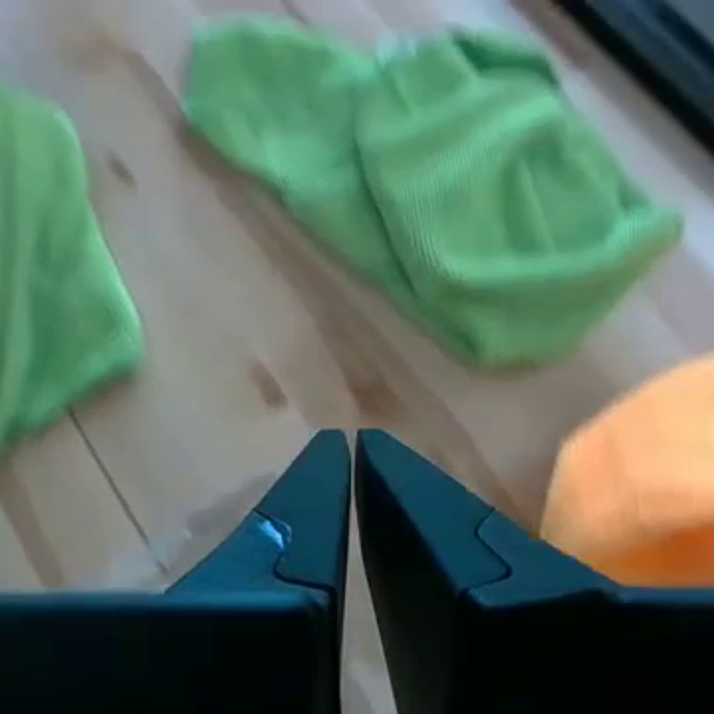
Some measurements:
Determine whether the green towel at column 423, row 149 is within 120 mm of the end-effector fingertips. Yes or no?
no
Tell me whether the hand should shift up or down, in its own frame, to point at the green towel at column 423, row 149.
up
